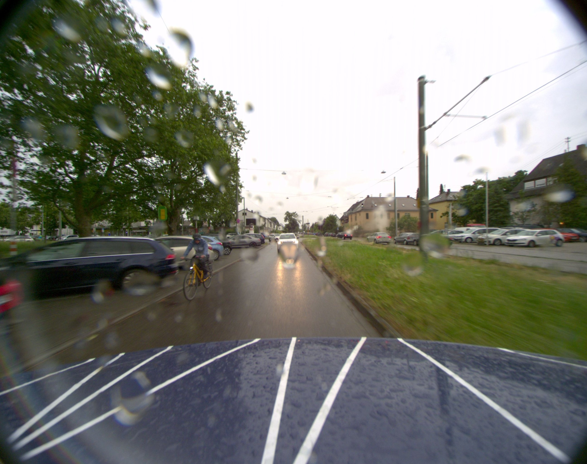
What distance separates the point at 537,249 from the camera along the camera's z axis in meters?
15.6

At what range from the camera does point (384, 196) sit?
189ft

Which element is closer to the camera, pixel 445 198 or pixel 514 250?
pixel 514 250

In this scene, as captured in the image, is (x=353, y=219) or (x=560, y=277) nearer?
(x=560, y=277)

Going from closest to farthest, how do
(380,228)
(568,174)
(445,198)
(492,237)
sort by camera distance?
(492,237) → (568,174) → (380,228) → (445,198)

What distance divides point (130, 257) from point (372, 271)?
25.5ft

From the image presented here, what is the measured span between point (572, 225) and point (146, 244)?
145 feet

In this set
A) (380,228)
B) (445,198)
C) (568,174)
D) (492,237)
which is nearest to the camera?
(492,237)

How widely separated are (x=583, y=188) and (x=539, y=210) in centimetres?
459

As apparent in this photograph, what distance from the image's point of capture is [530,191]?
108 ft

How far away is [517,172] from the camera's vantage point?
4003 centimetres

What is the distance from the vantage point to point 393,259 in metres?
9.17

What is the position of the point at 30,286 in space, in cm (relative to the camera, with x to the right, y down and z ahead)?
(-577, 114, 450)

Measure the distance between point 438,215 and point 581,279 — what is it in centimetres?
6376

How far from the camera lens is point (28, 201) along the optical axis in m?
17.5

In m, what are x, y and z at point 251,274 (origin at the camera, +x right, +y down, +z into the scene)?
(-1.81, 1.67, 8.56)

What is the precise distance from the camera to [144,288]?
5637 mm

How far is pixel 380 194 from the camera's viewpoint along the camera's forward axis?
59.5 meters

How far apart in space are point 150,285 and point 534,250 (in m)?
23.8

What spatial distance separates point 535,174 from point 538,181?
13.5 ft

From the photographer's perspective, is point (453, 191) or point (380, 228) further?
point (453, 191)

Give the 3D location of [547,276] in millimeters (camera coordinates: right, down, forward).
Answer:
(8161, 1364, 6652)

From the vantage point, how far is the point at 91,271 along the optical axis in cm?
506
